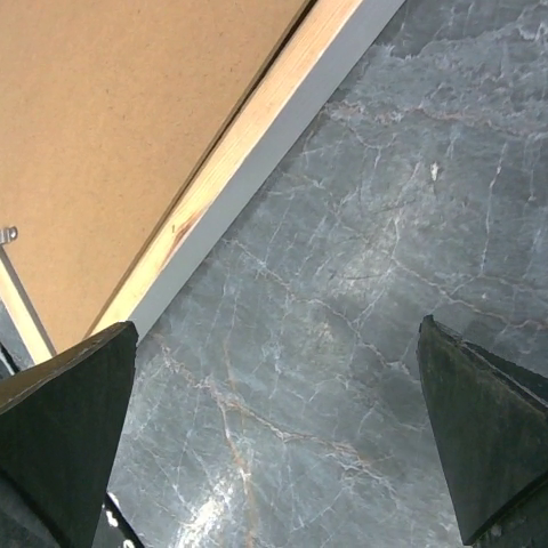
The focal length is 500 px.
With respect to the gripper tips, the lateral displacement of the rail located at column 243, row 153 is 1.2cm left.
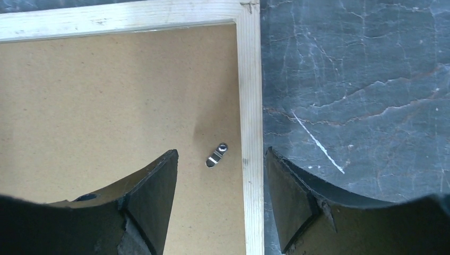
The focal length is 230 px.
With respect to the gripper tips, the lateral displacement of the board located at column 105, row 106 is 8.8cm left.
